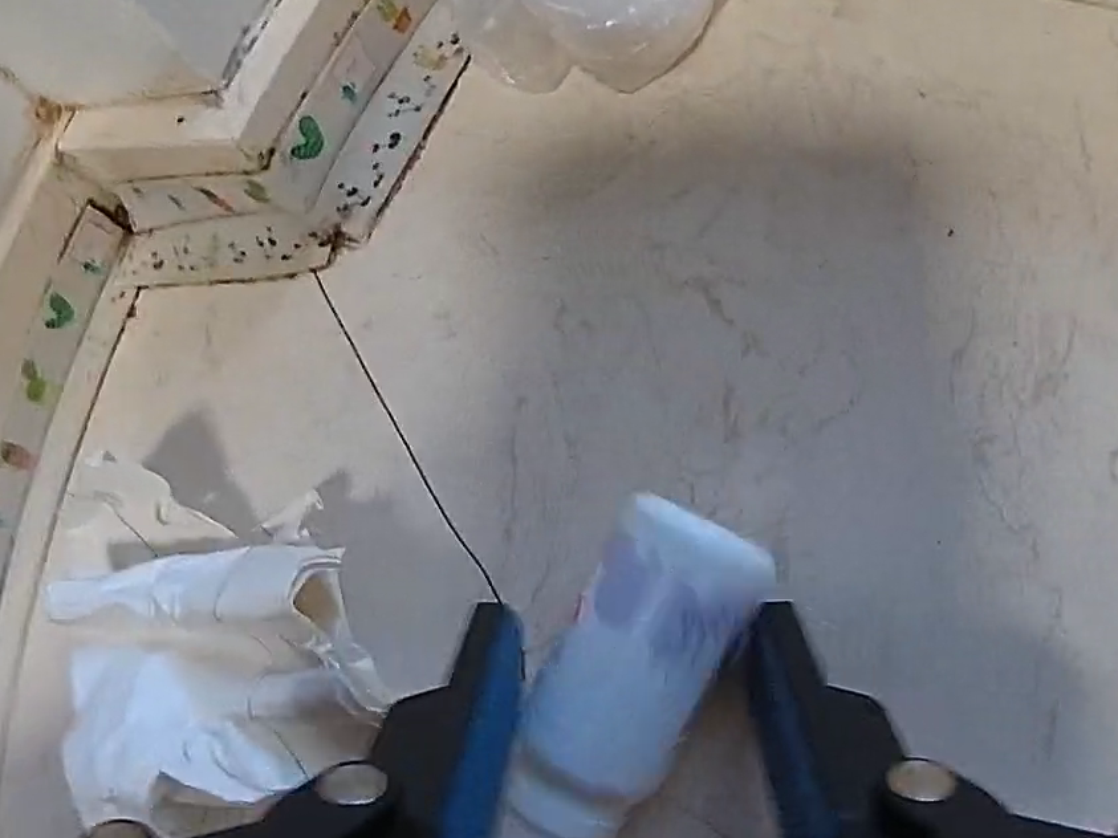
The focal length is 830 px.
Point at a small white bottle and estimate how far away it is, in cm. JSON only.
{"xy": [678, 585], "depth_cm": 10.8}
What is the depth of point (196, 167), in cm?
17.2
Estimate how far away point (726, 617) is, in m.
0.11
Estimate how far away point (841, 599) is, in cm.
12.4
